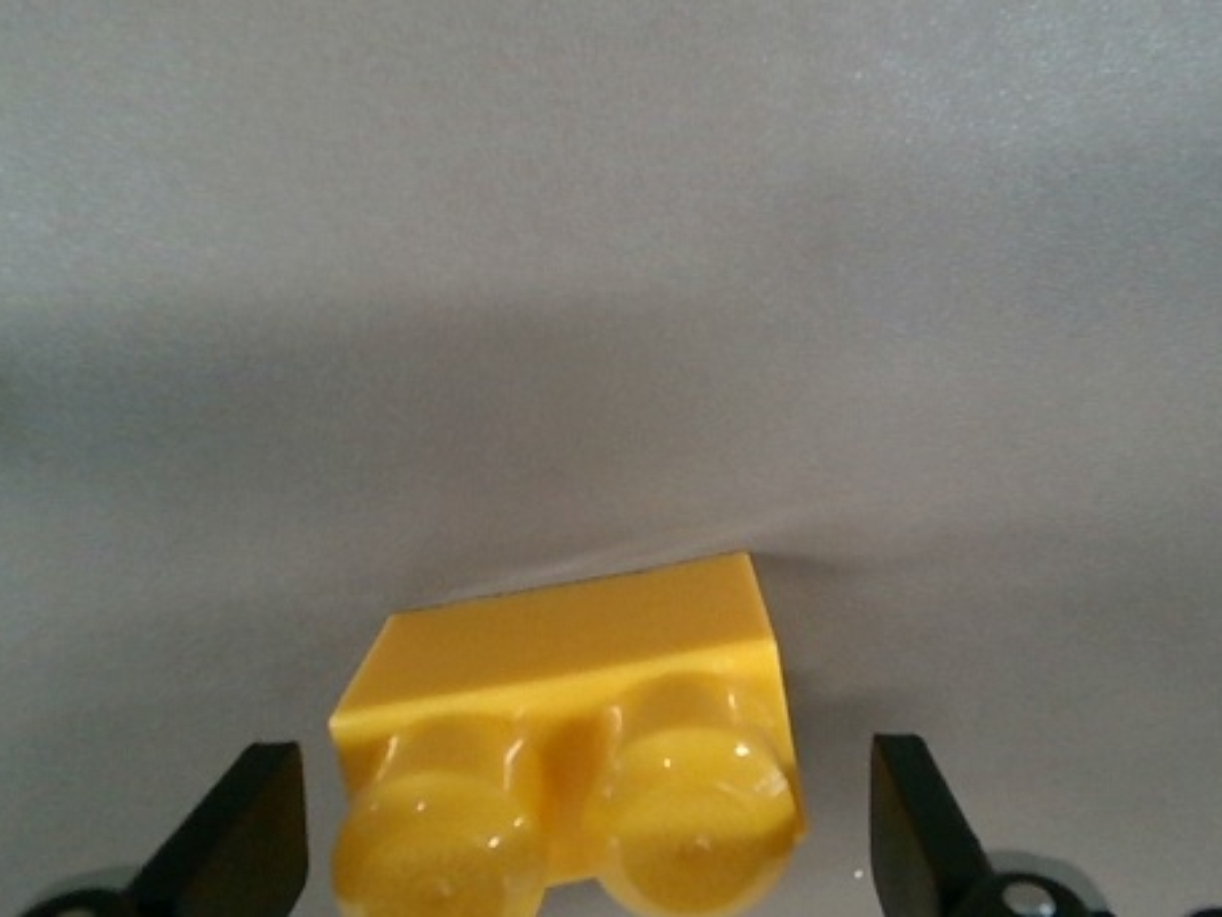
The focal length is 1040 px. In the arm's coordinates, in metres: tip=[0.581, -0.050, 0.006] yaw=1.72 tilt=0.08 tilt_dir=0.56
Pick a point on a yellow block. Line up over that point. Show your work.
Yellow block: pixel (572, 749)
Going straight down, the gripper lands at: (591, 766)
Gap right in the picture ≈ -0.002 m
Gap up in the picture ≈ 0.015 m
Picture right, in the arm's axes = (cos(yaw), sin(yaw)) = (cos(1.72), sin(1.72)) = (-0.149, 0.989)
Picture up, in the arm's axes = (-sin(yaw), cos(yaw)) = (-0.989, -0.149)
Move = gap right × picture right + gap up × picture up = -0.002 × (-0.149, 0.989) + 0.015 × (-0.989, -0.149) = (-0.015, -0.004) m
Target = tip + move = (0.581, -0.050) + (-0.015, -0.004) = (0.566, -0.054) m
Length of the move = √((-0.015)² + (-0.004)²) = 0.016 m
Lined up to begin with (within 0.02 m)? 0.016 < 0.02, so yes
